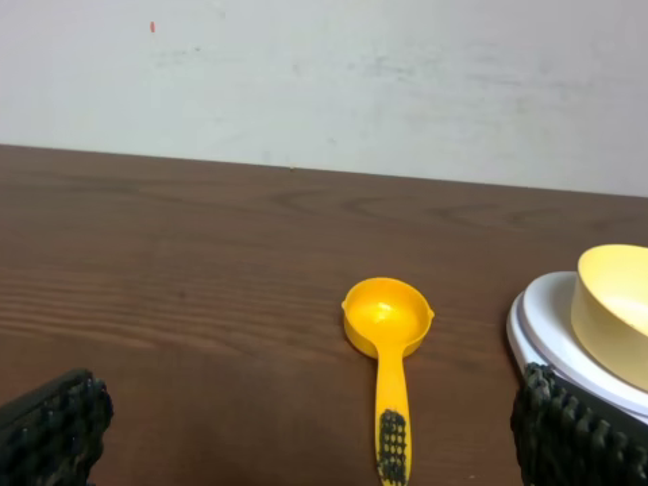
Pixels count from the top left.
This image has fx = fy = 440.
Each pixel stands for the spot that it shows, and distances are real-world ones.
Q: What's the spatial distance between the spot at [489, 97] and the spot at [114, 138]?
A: Just about 50.1 centimetres.
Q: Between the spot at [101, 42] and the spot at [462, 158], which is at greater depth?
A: The spot at [462, 158] sits farther back.
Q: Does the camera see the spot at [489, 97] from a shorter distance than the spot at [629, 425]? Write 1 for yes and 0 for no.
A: 0
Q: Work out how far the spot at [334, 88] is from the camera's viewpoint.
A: Somewhere near 55.8 centimetres.
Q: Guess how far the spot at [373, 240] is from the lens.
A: 46.5 centimetres, roughly.
